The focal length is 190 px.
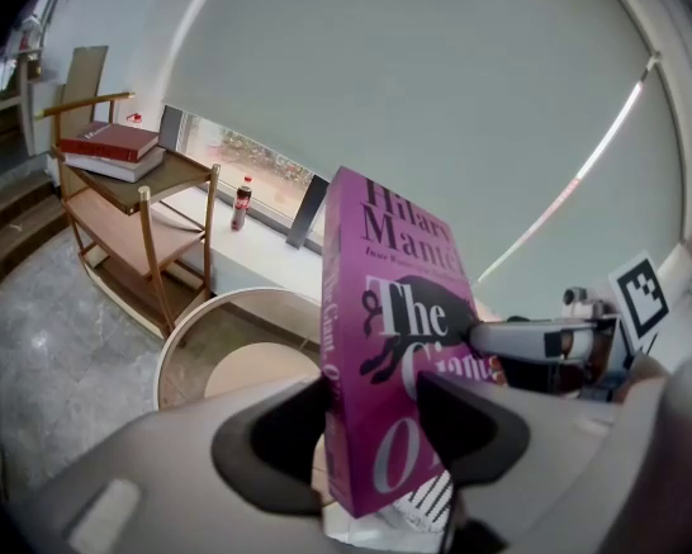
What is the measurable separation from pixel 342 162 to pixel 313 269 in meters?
0.47

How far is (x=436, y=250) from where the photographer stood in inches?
5.52

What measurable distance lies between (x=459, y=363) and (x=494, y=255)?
87.0cm

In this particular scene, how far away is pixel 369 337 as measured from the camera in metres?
0.10

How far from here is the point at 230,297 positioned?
525 millimetres

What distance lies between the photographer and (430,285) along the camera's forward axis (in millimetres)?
124

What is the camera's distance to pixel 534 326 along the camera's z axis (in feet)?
0.33

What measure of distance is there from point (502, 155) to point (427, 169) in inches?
11.50

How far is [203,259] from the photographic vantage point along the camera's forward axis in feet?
2.28

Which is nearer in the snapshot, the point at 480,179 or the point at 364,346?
the point at 364,346

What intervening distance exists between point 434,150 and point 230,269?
0.88m

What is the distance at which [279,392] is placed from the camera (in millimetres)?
65

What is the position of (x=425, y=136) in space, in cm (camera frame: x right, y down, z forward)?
(25.2, -47.5, 51.8)

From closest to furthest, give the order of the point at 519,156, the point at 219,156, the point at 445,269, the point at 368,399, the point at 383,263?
the point at 368,399
the point at 383,263
the point at 445,269
the point at 519,156
the point at 219,156

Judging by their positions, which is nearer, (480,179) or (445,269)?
(445,269)

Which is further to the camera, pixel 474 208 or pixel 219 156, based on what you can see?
pixel 219 156

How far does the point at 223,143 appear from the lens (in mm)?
793

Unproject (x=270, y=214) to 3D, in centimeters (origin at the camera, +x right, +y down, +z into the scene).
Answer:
(-38.1, -30.9, 91.7)

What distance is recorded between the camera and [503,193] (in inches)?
21.90

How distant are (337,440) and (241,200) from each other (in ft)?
2.80

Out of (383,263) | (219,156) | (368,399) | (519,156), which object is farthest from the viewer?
(219,156)

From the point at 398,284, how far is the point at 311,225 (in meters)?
0.80

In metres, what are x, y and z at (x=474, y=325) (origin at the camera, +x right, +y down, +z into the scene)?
(0.100, 0.038, 0.127)
